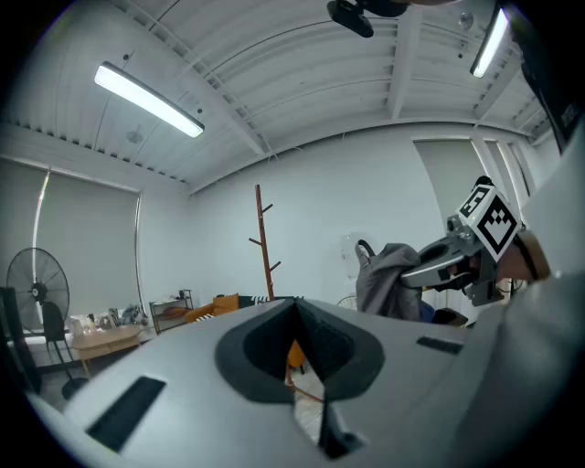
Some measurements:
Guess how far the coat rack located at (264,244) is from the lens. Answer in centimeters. Roughly 85.5 centimeters from the viewpoint.
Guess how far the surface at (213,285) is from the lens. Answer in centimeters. Roughly 215.8 centimeters from the viewpoint.
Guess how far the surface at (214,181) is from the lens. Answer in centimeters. Roughly 225.8 centimeters from the viewpoint.
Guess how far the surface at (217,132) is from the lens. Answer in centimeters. Roughly 144.3 centimeters from the viewpoint.
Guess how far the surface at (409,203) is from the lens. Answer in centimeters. Roughly 131.9 centimeters from the viewpoint.
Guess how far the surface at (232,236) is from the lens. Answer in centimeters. Roughly 211.0 centimeters from the viewpoint.
